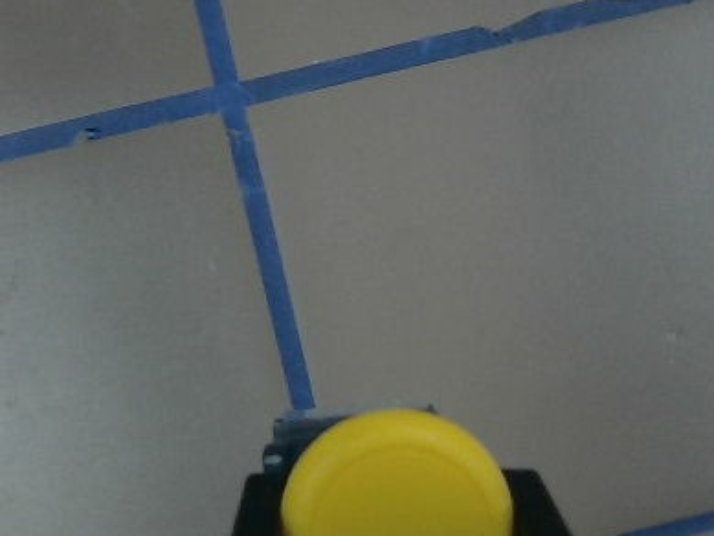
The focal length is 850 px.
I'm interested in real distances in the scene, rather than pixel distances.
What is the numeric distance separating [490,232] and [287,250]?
0.085 metres

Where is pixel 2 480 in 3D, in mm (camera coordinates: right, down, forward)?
(-153, 91, 368)

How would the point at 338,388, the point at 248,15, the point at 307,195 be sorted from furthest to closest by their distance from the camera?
the point at 338,388
the point at 307,195
the point at 248,15

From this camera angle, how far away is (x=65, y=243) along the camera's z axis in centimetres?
34.3

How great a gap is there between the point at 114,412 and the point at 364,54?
18.3cm

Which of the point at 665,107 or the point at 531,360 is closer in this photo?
the point at 665,107

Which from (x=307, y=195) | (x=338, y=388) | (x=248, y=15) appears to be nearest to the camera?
(x=248, y=15)

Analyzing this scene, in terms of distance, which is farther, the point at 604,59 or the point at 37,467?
the point at 37,467

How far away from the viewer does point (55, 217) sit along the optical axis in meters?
0.340

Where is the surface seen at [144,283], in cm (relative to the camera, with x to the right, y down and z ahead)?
(-8.8, 0.6, 35.1)

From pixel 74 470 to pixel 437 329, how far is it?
0.551 feet

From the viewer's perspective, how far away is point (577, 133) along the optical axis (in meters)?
0.351

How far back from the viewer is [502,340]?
0.372 metres

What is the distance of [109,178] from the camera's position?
0.338 meters

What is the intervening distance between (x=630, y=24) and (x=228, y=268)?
190mm

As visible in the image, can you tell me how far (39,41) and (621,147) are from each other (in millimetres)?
237

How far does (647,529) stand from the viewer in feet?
1.324

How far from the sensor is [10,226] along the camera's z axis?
340 millimetres

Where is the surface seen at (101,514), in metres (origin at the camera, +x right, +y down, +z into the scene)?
(-0.112, 0.108, 0.377)

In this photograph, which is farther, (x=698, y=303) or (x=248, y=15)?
(x=698, y=303)

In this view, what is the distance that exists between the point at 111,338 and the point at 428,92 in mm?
166

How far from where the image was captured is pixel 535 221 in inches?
14.15

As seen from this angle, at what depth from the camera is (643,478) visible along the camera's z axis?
1.300ft
